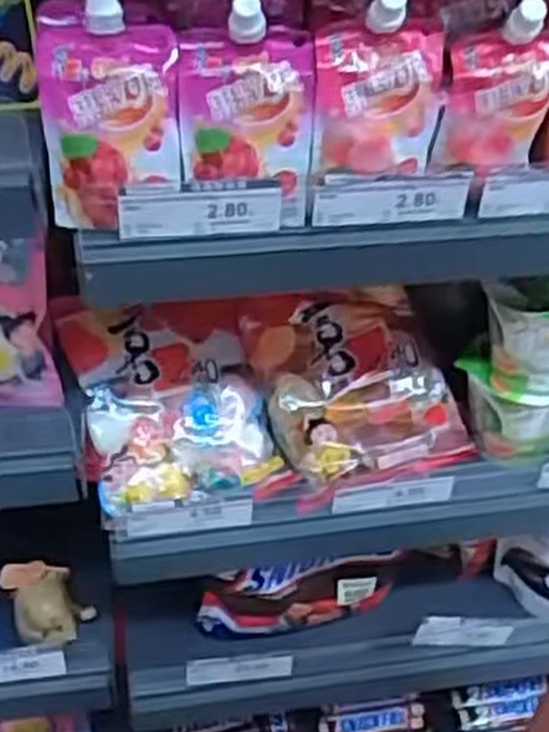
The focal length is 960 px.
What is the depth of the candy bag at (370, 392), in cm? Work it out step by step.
Endpoints: (314, 294), (380, 481)
True size ≈ 17.1 cm
Size in the image = √((380 - 314)² + (481 - 294)²) = 198 px
Distance = focal length · true size / size in the image = 960 · 17.1 / 198 = 82.9 cm
